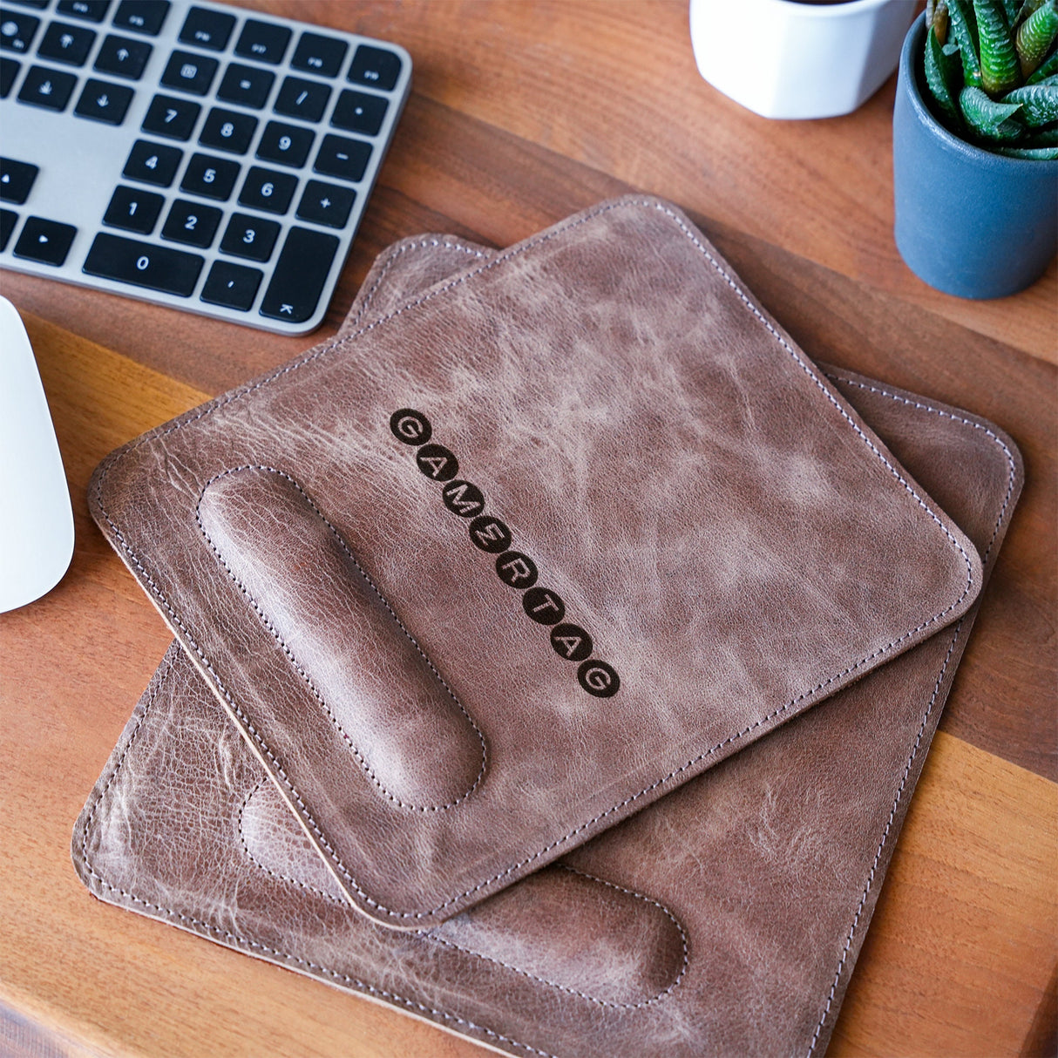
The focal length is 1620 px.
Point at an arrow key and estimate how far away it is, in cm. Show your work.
Location: (44, 241)
Edge pixels: (15, 243), (72, 239)
Size in pixels = √((72 - 15)² + (243 - 239)²) = 57 px
True size ≈ 1.8 cm
Depth = focal length · true size / size in pixels = 1620 · 1.8 / 57 = 51.2 cm
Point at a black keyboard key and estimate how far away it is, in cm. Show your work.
Location: (144, 265)
Edge pixels: (88, 252), (198, 276)
Size in pixels = √((198 - 88)² + (276 - 252)²) = 113 px
True size ≈ 3.4 cm
Depth = focal length · true size / size in pixels = 1620 · 3.4 / 113 = 48.7 cm
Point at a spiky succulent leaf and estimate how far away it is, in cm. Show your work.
Location: (943, 78)
Edge pixels: (929, 30), (958, 127)
Size in pixels = √((958 - 929)² + (127 - 30)²) = 101 px
True size ≈ 2.9 cm
Depth = focal length · true size / size in pixels = 1620 · 2.9 / 101 = 46.5 cm
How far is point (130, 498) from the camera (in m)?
0.467
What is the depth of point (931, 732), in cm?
45.6
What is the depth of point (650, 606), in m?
0.455
